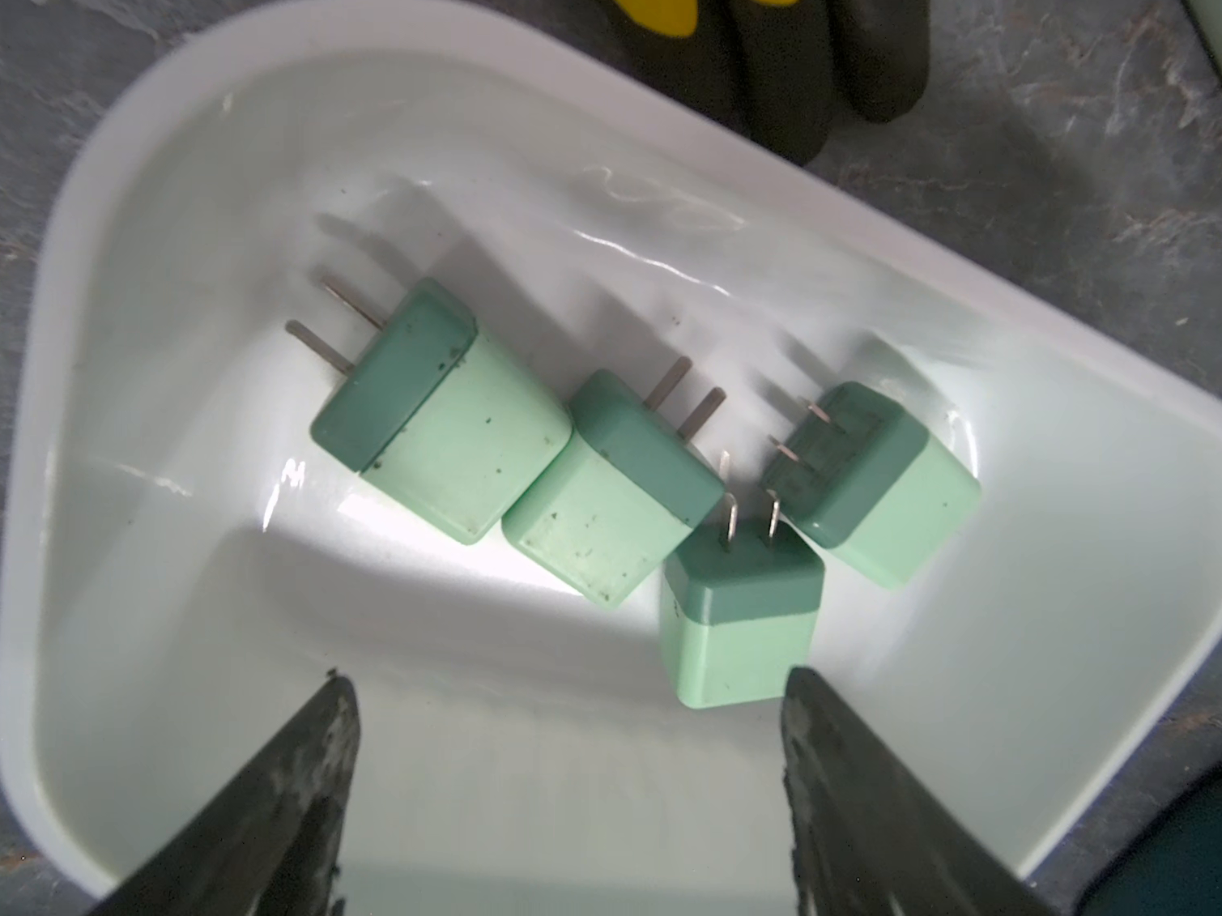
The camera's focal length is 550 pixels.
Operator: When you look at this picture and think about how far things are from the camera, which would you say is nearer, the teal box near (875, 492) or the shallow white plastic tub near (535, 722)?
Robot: That would be the teal box.
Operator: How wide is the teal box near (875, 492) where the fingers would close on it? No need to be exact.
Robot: I'd estimate 2 inches.
